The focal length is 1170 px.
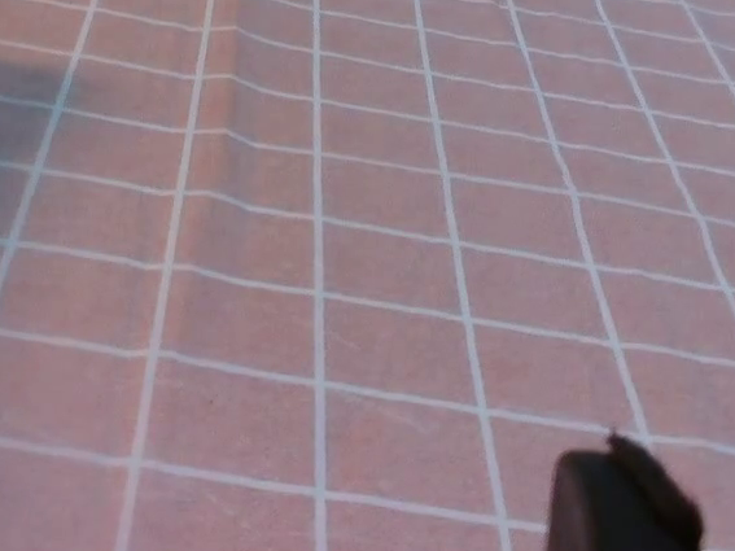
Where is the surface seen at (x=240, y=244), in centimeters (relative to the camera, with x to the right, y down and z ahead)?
(-4.0, -1.0, 36.5)

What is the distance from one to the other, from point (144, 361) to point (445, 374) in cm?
8.6

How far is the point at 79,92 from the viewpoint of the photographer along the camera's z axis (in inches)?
16.48

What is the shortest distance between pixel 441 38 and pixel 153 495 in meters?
0.301

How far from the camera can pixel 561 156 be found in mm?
460

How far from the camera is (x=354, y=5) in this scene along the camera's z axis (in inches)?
20.78

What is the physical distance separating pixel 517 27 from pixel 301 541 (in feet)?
1.080

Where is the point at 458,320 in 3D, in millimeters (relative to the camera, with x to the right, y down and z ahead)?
(27, 14, 361)

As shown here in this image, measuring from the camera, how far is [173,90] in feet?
1.429

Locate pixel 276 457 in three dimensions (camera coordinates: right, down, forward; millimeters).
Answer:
(-23, 46, 300)

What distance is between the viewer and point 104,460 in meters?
0.285

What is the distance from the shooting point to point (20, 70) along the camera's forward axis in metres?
0.420

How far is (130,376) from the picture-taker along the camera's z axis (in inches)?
12.15

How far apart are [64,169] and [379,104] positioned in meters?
0.137

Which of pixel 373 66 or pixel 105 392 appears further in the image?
pixel 373 66

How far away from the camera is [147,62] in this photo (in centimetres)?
44.7

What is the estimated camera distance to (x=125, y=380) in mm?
307

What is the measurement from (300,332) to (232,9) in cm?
20.8

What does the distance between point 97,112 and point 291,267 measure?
0.103 m

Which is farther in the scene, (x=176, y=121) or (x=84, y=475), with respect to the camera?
(x=176, y=121)

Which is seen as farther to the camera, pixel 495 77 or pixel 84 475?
pixel 495 77
